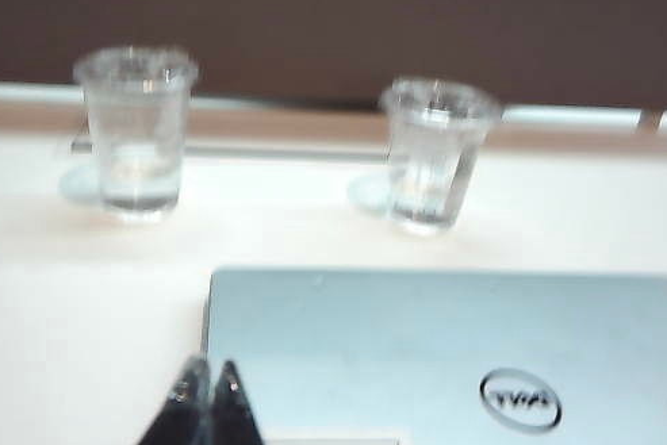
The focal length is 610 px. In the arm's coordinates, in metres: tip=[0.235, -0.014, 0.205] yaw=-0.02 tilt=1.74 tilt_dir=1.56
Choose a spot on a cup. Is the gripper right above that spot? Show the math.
Cup: pixel (137, 87)
Where the gripper would land: below the image
Error right in the image ≈ -0.092 m
Error up in the image ≈ 0.357 m
Image right, in the arm's axes = (cos(yaw), sin(yaw)) = (cos(-0.02), sin(-0.02)) = (1.000, -0.020)
Image up, in the arm's axes = (-sin(yaw), cos(yaw)) = (0.020, 1.000)
Move = error right × image right + error up × image up = -0.092 × (1.000, -0.020) + 0.357 × (0.020, 1.000) = (-0.085, 0.359) m
New position = tip + move = (0.235, -0.014) + (-0.085, 0.359) = (0.150, 0.345) m
Distance to move = √((-0.085)² + 0.359²) = 0.369 m
Lined up (within 0.02 m)? 0.369 ≥ 0.02, so no
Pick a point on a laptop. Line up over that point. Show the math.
Laptop: pixel (489, 364)
Where the gripper would land: below the image
Error right in the image ≈ 0.134 m
Error up in the image ≈ 0.205 m
Image right, in the arm's axes = (cos(yaw), sin(yaw)) = (cos(-0.02), sin(-0.02)) = (1.000, -0.020)
Image up, in the arm's axes = (-sin(yaw), cos(yaw)) = (0.020, 1.000)
Move = error right × image right + error up × image up = 0.134 × (1.000, -0.020) + 0.205 × (0.020, 1.000) = (0.138, 0.202) m
New position = tip + move = (0.235, -0.014) + (0.138, 0.202) = (0.373, 0.188) m
Distance to move = √(0.138² + 0.202²) = 0.245 m
Lined up before the move (within 0.02 m)? 0.245 ≥ 0.02, so no
